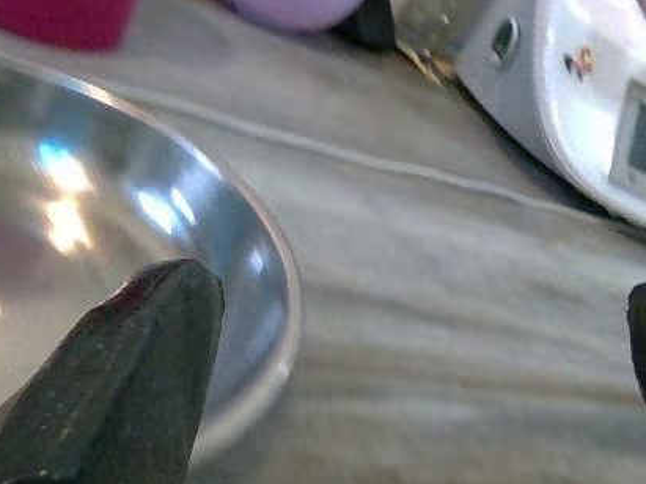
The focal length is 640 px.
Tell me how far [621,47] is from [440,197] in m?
0.251

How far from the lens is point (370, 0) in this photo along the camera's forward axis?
0.556 m

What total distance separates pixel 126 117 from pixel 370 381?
4.63 inches

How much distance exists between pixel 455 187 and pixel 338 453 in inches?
10.14

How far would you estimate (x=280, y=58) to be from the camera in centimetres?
44.9

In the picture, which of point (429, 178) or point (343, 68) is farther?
point (343, 68)

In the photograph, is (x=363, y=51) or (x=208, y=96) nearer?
(x=208, y=96)

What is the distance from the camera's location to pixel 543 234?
406 mm

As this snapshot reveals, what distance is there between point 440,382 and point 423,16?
519mm

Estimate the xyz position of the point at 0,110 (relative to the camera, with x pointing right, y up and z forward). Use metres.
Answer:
(-0.098, 0.040, 0.200)

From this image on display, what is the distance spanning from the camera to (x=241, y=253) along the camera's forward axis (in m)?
0.202

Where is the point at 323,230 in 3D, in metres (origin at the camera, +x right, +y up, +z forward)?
(0.000, 0.005, 0.277)

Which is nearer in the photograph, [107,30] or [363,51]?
[107,30]

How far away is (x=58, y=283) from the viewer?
0.587ft

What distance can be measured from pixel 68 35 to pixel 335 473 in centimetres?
24.0

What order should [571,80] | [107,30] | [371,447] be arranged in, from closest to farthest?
[371,447], [107,30], [571,80]

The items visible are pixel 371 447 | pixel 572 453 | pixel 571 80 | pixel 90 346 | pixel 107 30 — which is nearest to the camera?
pixel 90 346

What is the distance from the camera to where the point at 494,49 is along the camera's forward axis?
55.7cm

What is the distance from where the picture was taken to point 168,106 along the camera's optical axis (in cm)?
30.6

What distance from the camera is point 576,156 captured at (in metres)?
0.479

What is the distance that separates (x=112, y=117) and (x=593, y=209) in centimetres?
41.6

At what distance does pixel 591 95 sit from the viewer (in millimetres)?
491

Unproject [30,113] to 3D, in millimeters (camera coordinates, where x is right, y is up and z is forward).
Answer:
(-91, 40, 203)
